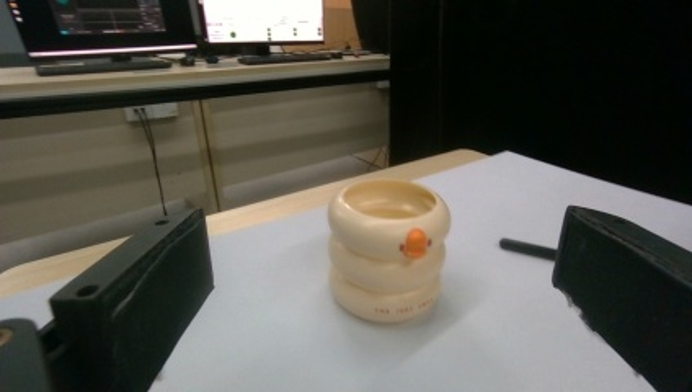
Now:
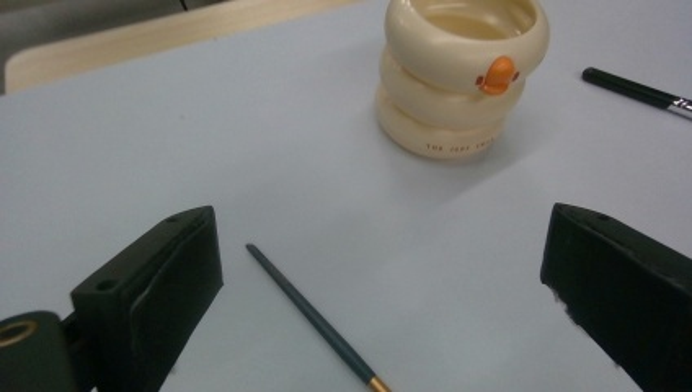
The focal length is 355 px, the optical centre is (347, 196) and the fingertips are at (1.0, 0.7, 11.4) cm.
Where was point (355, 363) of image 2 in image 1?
out of view
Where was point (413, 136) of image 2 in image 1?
[364, 303]
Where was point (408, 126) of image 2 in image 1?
[359, 296]
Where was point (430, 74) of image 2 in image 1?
[365, 248]
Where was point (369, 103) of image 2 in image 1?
[325, 283]
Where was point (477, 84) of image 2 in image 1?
[401, 250]
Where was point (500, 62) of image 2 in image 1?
[414, 232]
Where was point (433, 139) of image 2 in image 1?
[380, 304]
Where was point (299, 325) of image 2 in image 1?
out of view
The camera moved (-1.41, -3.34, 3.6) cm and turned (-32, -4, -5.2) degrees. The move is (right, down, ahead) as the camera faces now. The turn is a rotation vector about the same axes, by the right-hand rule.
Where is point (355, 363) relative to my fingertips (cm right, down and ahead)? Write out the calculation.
Same point in image 1: out of view, so can't triangulate
Estimated depth: about 19.5 cm
Right of the camera = (x - centre x) * depth / focal length = (355 - 347) * 19.5 / 355 = 0.4 cm
Down from the camera = (y - centre y) * depth / focal length = (363 - 196) * 19.5 / 355 = 9.2 cm
From the fingertips = (right, down, depth) - fingertips = (0.4, 9.2, 19.5) - (1.0, 0.7, 11.4) = (-0.6, 8.5, 8.1) cm
Between the fingers? no
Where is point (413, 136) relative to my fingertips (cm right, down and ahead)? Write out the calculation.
Same point in image 1: (364, 303)
Lens distortion: small
With the camera's turn undone = (364, 303) rotated by (32, 4, 5.2) degrees = (389, 102)
Parallax in y = 102 - 136 = -34 px
Pixels from centre = 102 - 196 = -94 px
Depth = (focal length * move down - pixels from centre * move ahead) / parallax = (355 * (-3.34) - (-94) * 3.6) / (-34) = (-1185.7 - (-338.4)) / (-34) = -847.3 / (-34) = 24.9 cm
Right of the camera = (x - centre x) * depth / focal length = (413 - 347) * 24.9 / 355 = 4.6 cm
Down from the camera = (y - centre y) * depth / focal length = (136 - 196) * 24.9 / 355 = -4.2 cm
From the fingertips = (right, down, depth) - fingertips = (4.6, -4.2, 24.9) - (1.0, 0.7, 11.4) = (3.6, -4.9, 13.5) cm
Between the fingers? no
